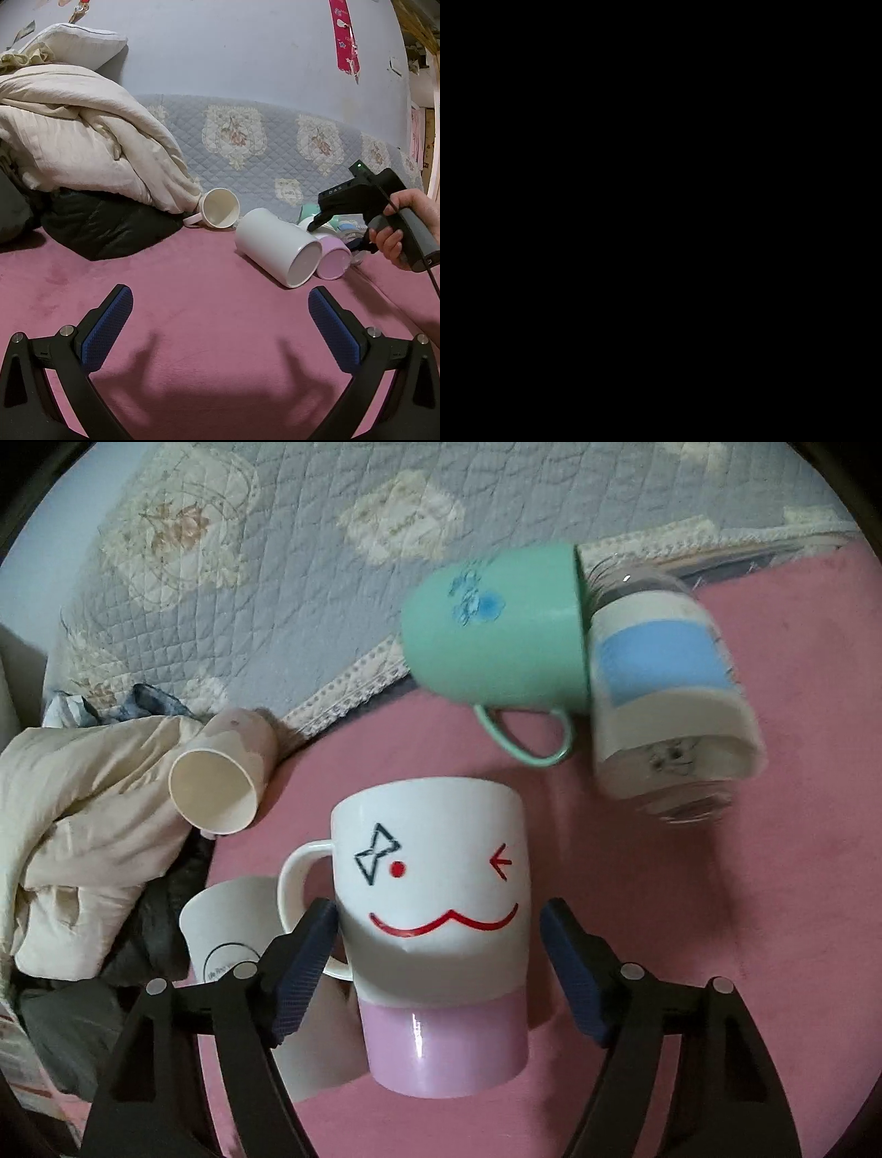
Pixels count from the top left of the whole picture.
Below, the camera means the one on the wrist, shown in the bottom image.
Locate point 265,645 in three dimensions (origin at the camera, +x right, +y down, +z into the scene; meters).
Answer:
(-0.173, -0.165, 0.273)

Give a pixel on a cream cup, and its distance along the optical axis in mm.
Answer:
(221, 784), 237 mm

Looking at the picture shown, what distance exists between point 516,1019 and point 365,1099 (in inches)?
4.98

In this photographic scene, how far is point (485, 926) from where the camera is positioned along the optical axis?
0.316ft

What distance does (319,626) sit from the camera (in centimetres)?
25.6

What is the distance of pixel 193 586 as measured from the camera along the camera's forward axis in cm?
21.2

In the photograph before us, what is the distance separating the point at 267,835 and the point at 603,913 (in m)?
0.239

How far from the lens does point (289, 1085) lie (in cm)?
9.4

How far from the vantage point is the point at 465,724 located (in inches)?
7.84

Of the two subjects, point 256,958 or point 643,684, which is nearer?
point 643,684

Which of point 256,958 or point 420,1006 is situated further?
point 256,958

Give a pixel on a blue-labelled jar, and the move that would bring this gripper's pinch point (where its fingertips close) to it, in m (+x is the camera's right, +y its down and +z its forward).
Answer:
(667, 702), offset (0.079, -0.076, -0.034)

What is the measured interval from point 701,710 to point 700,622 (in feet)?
0.158

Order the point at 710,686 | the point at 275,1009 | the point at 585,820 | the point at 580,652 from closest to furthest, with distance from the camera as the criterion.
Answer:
1. the point at 275,1009
2. the point at 710,686
3. the point at 580,652
4. the point at 585,820

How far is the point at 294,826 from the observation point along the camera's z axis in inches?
9.26

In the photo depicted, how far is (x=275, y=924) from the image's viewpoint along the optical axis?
0.470ft

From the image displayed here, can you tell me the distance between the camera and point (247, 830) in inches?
10.22

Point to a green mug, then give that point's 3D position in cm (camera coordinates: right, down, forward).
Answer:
[497, 624], at (2.3, -7.6, 12.2)

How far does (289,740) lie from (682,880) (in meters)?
0.318

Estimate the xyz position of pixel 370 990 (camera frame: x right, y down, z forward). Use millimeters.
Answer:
(-23, 59, 99)
